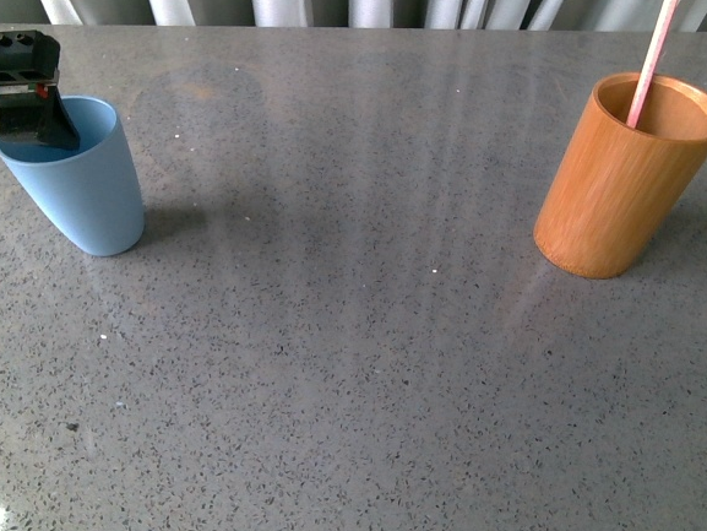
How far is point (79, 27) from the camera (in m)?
0.650
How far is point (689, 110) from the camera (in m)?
0.331
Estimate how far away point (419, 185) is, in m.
0.456
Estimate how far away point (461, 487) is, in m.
0.283
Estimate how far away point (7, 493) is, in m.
0.281
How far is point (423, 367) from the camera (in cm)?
33.2
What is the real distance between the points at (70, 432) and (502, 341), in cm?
29.7
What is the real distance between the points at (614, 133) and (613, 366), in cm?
16.0
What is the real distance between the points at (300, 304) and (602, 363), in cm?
22.0
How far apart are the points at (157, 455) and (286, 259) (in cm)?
16.9
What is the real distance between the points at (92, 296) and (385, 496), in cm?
25.8
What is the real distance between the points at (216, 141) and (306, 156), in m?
0.098
